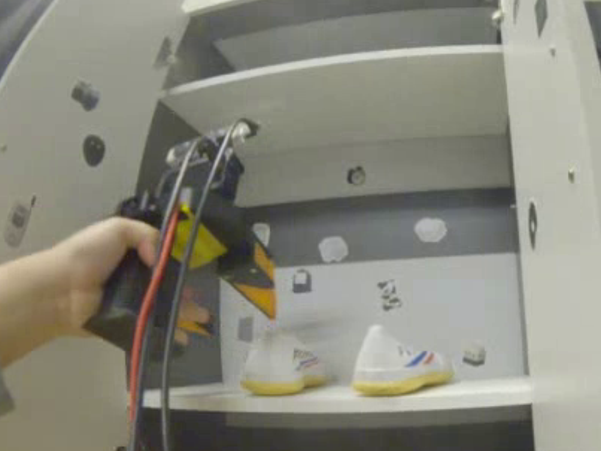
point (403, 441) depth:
0.68 m.
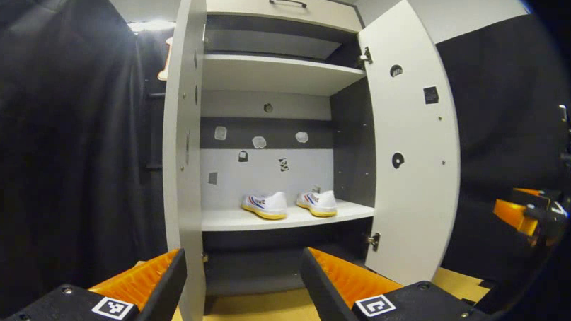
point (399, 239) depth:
0.48 m.
